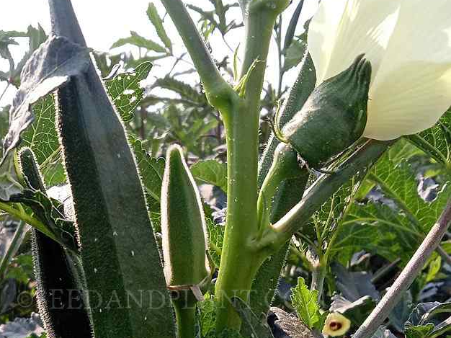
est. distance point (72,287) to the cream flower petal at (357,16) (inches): 4.5
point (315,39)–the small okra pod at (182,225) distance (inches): 2.4
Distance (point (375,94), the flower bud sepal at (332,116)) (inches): 0.6
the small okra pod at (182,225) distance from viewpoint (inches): 11.6
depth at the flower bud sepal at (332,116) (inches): 10.6
